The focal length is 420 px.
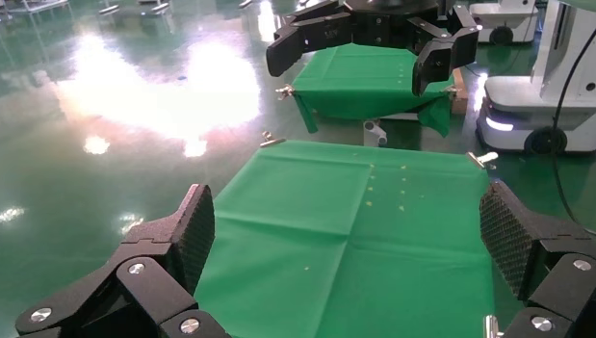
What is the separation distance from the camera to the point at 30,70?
3.486m

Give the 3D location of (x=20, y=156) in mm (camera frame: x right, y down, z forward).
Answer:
(-1536, -68, 2393)

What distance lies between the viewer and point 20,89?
3.174 meters

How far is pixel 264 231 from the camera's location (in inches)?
32.87

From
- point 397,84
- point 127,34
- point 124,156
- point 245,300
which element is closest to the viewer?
point 245,300

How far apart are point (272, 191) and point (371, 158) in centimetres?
28.0

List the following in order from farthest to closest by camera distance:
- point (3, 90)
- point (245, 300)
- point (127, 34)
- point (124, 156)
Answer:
point (127, 34) > point (3, 90) > point (124, 156) > point (245, 300)

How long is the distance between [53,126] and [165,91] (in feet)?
2.523

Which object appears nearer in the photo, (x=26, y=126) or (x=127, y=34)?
(x=26, y=126)

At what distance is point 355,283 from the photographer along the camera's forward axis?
721 mm

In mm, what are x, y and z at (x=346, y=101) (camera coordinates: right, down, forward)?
(174, -240, 1494)

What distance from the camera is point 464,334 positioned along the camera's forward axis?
633 mm

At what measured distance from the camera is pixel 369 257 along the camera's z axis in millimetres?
772

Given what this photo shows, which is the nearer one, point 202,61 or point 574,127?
point 574,127

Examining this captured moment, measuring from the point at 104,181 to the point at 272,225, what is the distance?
1.610 m

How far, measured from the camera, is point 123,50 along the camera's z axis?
3.860 meters

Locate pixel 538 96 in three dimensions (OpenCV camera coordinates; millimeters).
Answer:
(1025, -307, 1725)

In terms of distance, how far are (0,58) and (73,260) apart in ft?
9.579

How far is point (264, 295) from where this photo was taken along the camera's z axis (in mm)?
705

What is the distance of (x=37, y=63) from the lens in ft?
11.888

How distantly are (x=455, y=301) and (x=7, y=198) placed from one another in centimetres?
215.7

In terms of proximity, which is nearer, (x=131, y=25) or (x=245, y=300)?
(x=245, y=300)

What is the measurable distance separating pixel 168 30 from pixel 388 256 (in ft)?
13.842
